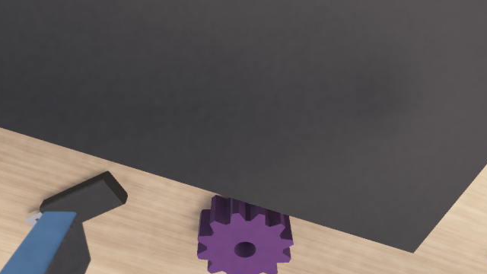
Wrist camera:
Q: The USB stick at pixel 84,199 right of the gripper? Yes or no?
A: no
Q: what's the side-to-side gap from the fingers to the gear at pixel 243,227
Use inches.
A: left 0.8 inches
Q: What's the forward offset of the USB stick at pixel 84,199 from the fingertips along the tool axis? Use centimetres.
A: about 9.1 centimetres
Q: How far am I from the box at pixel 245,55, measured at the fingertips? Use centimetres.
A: about 6.9 centimetres
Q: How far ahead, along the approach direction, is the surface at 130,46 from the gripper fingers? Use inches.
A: about 2.5 inches
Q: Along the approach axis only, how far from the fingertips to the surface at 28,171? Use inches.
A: about 3.9 inches
